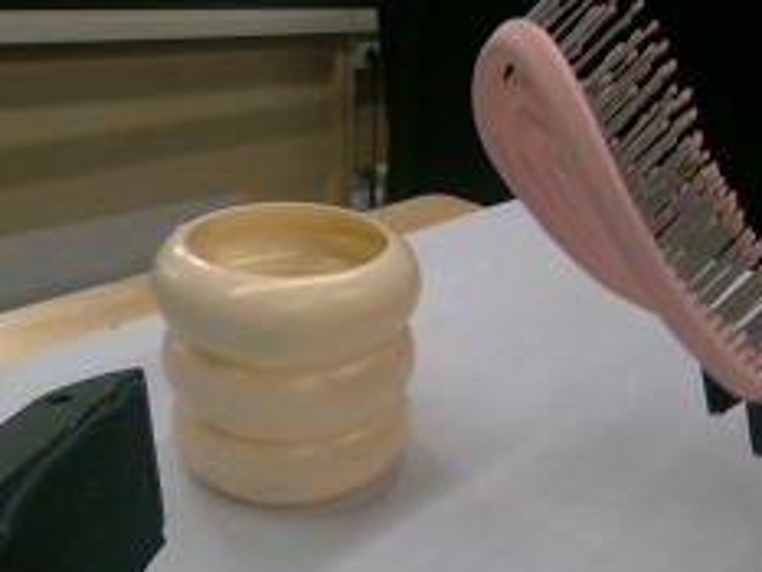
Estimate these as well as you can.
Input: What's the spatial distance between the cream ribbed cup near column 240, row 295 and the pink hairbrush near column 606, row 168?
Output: Just about 141 mm.
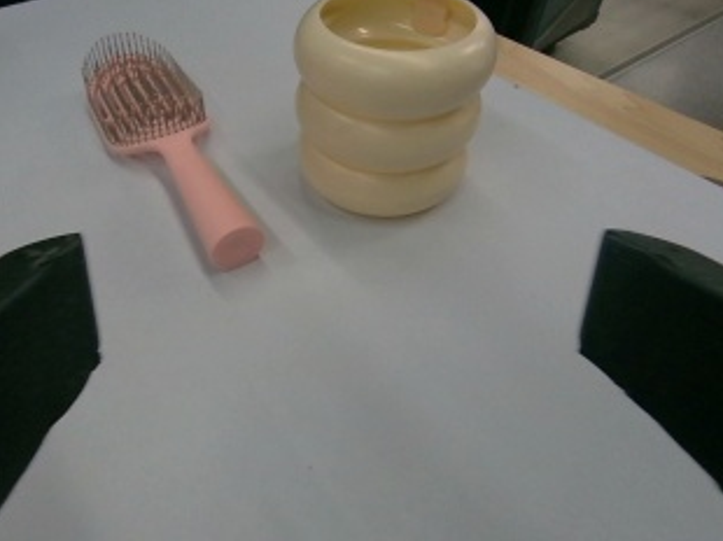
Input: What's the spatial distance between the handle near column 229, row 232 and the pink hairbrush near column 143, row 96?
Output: Just about 161 mm.
